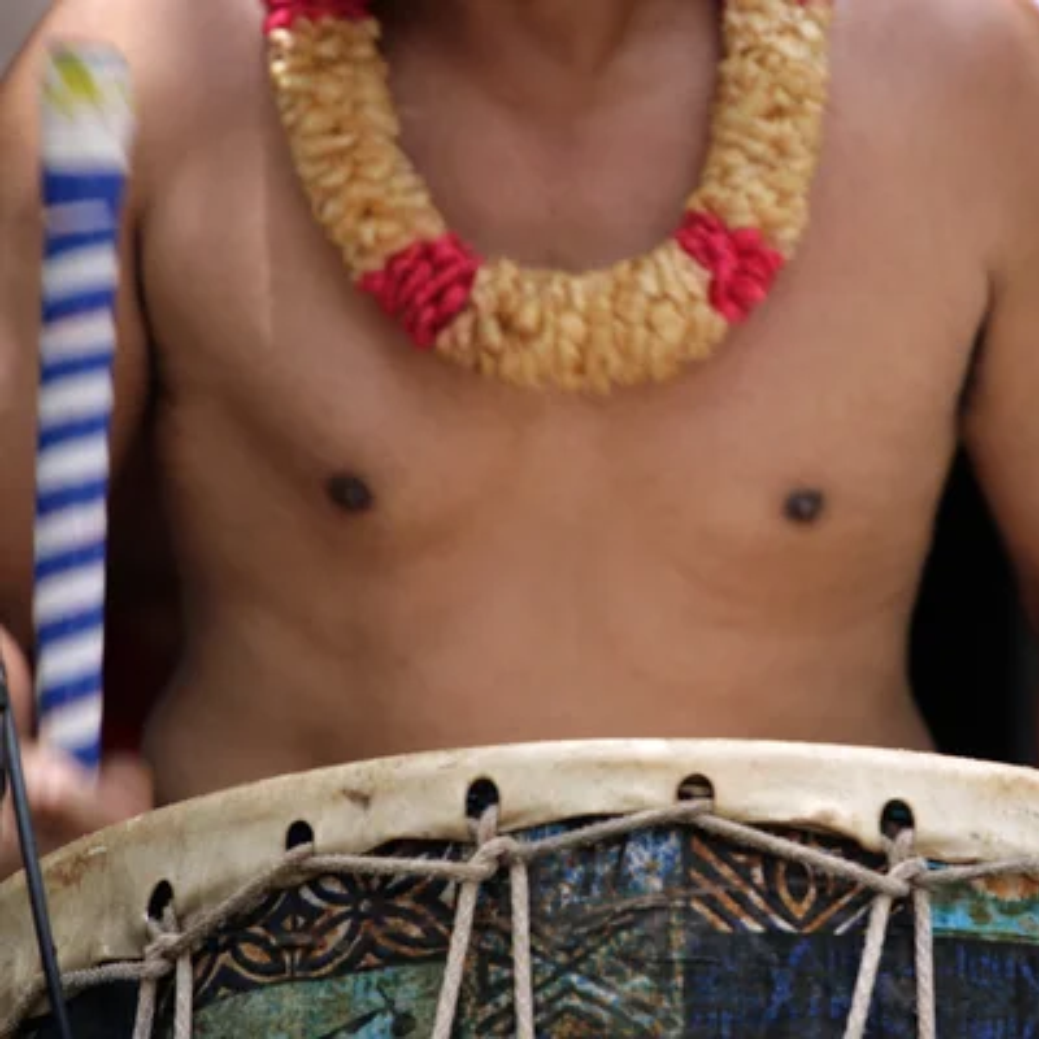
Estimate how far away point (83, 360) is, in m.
2.419
